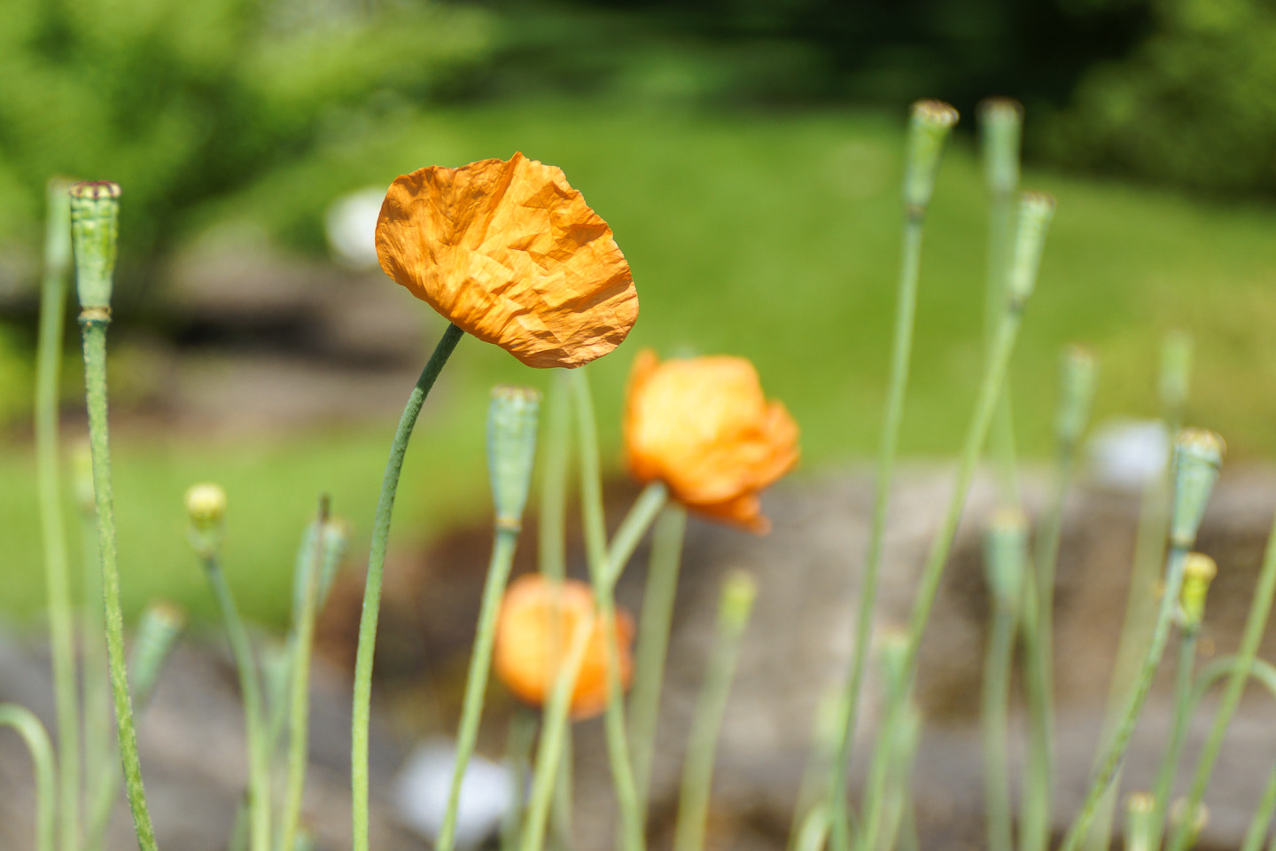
How wide does the poppy bud capsule at [512, 450] measure? Give it in inches.
0.3
Which of the orange flower petal cluster at [509, 258] and the second blurred orange bloom at [707, 434] is the camera farther from?
second blurred orange bloom
How long does the poppy bud capsule at [512, 450] measure from end to end? Give it in inches.
0.9
